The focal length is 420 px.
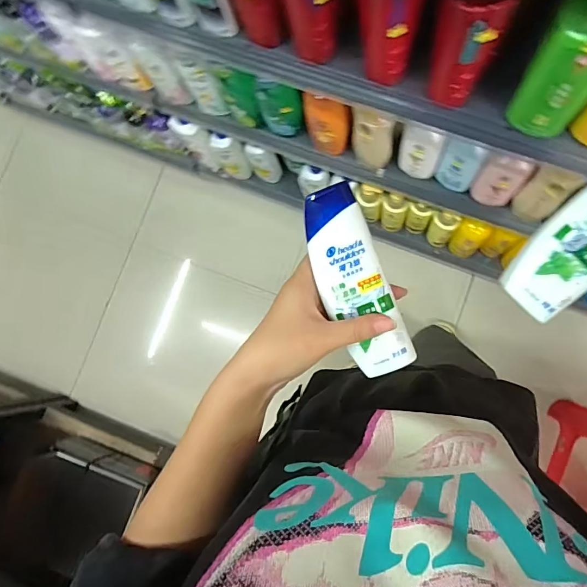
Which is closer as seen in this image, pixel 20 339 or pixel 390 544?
pixel 390 544

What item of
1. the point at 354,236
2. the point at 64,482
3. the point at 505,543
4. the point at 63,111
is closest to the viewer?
the point at 505,543

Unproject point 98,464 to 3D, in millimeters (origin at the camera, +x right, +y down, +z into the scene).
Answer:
(-534, 481, 1222)

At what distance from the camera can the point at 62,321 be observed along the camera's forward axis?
1.98 metres

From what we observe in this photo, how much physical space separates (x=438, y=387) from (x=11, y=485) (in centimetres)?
123.7

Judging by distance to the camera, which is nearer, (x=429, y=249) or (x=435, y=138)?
(x=435, y=138)

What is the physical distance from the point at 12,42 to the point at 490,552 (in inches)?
58.81

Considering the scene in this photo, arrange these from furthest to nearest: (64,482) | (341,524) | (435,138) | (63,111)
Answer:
(63,111) > (64,482) > (435,138) > (341,524)

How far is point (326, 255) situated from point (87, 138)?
1765 millimetres

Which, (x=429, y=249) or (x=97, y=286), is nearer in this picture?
(x=429, y=249)

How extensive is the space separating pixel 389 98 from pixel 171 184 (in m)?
1.02

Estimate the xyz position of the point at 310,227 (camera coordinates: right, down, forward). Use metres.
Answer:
(0.017, -0.056, 0.360)

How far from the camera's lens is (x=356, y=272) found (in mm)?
351

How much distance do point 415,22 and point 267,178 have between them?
2.607ft

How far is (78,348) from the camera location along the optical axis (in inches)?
79.49

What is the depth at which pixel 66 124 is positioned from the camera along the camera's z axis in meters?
1.75

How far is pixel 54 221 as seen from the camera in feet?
6.12

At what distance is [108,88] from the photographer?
119.4cm

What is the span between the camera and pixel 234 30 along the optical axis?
744mm

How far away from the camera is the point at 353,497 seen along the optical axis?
0.28 metres

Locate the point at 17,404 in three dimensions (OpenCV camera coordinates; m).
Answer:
(-0.888, 0.364, 1.458)

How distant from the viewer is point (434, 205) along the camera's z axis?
42.34 inches

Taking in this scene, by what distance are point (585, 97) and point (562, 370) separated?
929 mm
